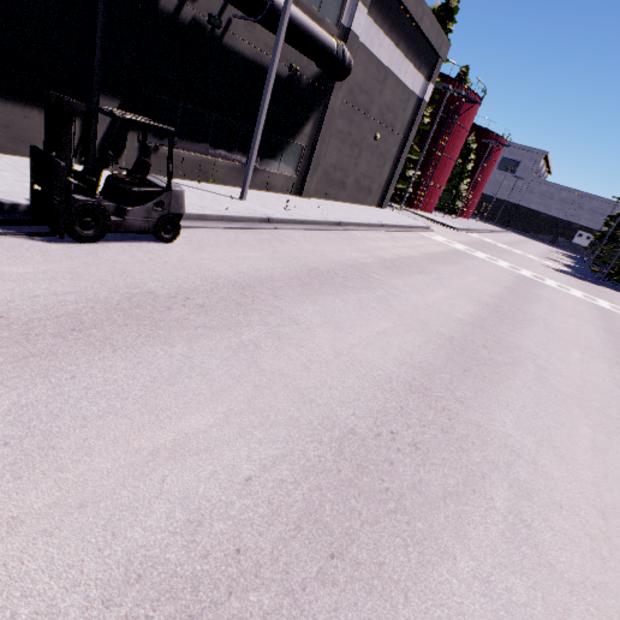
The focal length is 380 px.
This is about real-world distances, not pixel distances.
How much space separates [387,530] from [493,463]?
2.12 m

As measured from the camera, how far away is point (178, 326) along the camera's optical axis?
530cm

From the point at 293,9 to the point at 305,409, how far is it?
14182mm

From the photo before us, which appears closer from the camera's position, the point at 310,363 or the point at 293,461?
the point at 293,461

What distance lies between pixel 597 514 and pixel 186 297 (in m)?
6.18

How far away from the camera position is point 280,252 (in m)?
10.4

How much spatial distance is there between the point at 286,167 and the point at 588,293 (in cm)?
1959

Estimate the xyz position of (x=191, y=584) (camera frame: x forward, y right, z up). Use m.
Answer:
(2.39, -0.77, -1.79)

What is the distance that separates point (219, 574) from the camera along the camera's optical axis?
8.20 feet

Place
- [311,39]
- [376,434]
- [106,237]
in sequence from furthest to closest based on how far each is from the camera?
[311,39] → [106,237] → [376,434]

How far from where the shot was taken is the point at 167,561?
2.47 meters

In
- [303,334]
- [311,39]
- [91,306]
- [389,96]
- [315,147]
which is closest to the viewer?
[91,306]

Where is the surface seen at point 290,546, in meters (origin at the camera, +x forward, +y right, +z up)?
(2.85, -0.15, -1.82)

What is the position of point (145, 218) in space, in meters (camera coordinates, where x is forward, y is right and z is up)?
(7.61, -3.24, 1.79)

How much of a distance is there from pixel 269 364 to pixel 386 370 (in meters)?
1.99

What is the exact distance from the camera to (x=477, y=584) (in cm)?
307

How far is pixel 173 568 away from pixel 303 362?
3.29 metres

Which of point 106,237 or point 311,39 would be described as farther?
point 311,39

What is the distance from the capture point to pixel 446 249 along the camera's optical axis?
22.1m

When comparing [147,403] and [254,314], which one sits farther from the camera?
[254,314]

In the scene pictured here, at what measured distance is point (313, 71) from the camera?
17.4 meters

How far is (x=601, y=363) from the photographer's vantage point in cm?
1042

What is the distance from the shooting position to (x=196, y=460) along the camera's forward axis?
330cm
